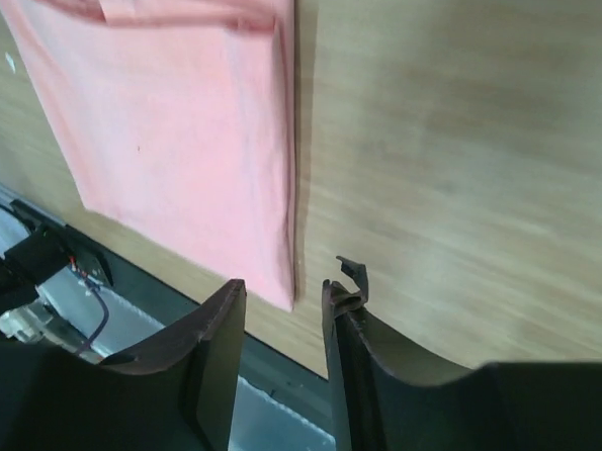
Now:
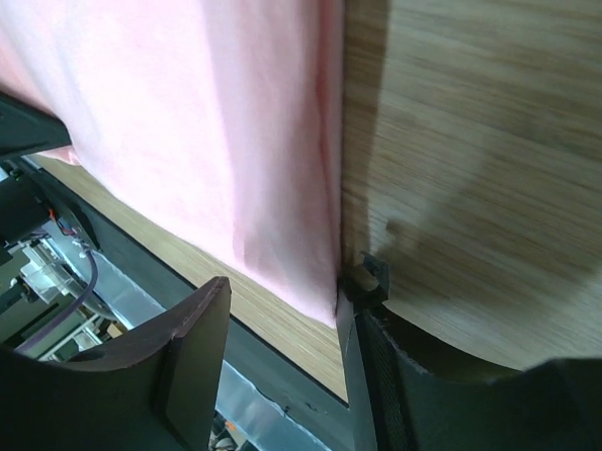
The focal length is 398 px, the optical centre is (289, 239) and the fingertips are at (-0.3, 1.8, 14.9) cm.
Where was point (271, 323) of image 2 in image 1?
[263, 323]
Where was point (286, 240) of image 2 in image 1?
[276, 259]
